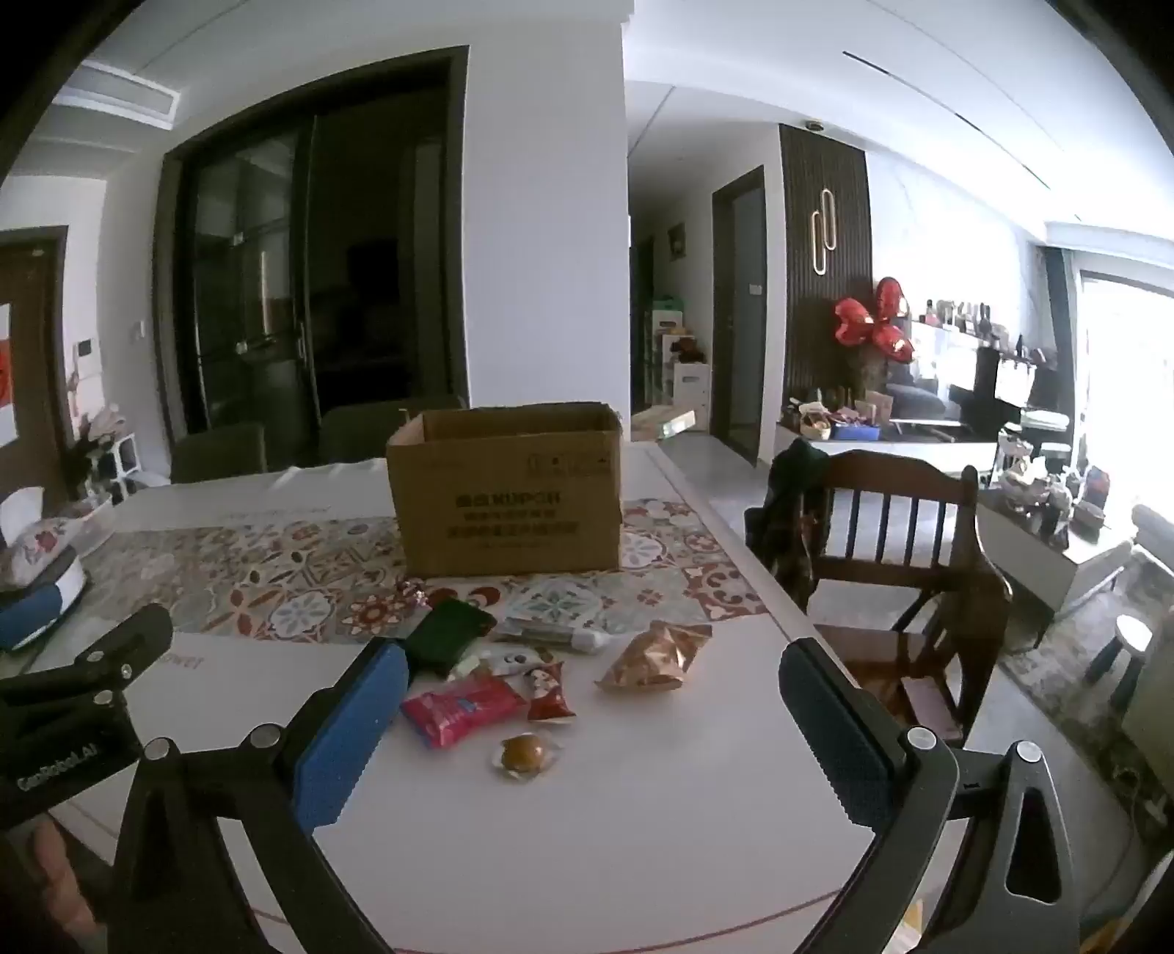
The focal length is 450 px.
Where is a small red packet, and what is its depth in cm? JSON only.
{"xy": [446, 713], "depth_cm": 27.0}
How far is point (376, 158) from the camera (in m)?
1.277
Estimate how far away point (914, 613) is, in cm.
64.3
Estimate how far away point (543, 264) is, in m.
1.420
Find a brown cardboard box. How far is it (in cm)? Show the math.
Position in the image: (495, 492)
Opposite edges: (392, 494), (618, 485)
Size in pixels = √((618 - 392)² + (494 - 485)²) = 226 px
Real size ≈ 22.4 cm
Distance from the camera = focal length × real size / size in pixels = 450 × 22.4 / 226 = 44.6 cm
